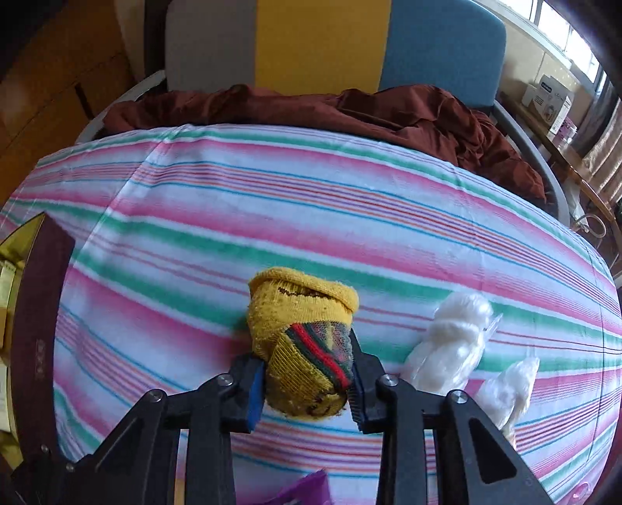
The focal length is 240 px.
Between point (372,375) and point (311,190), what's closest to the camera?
point (372,375)
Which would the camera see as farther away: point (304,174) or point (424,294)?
point (304,174)
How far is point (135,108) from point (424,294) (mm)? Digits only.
581
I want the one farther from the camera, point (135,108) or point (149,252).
point (135,108)
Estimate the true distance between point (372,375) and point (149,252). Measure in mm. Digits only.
177
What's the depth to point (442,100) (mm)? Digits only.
277
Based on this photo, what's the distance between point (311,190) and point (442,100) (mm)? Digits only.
331
